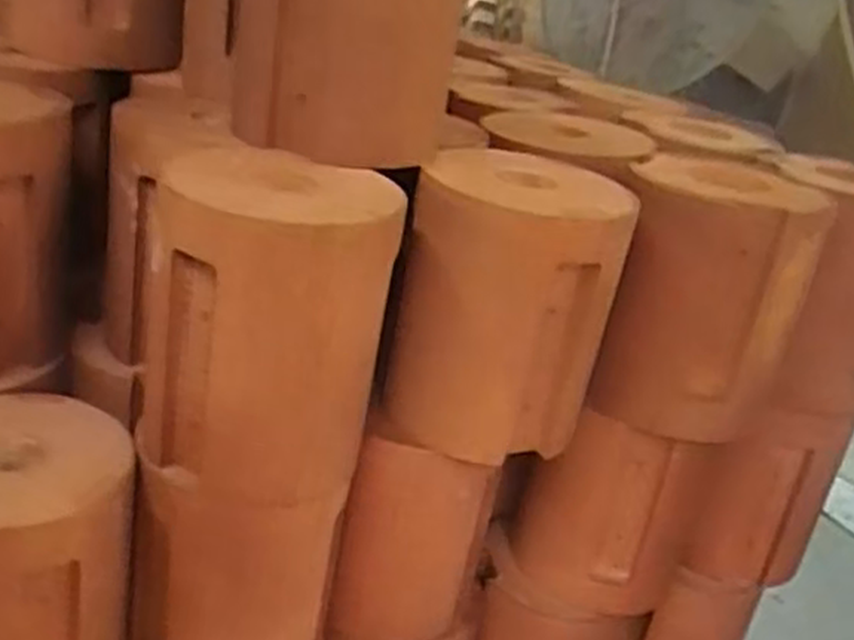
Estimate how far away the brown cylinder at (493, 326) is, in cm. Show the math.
Endpoints: (542, 157), (455, 459)
Actual size ≈ 12.3 cm
Apparent size = √((542 - 455)² + (459 - 157)²) = 314 px
Focal length ≈ 910 px
Distance = focal length · actual size / apparent size = 910 · 12.3 / 314 = 35.6 cm
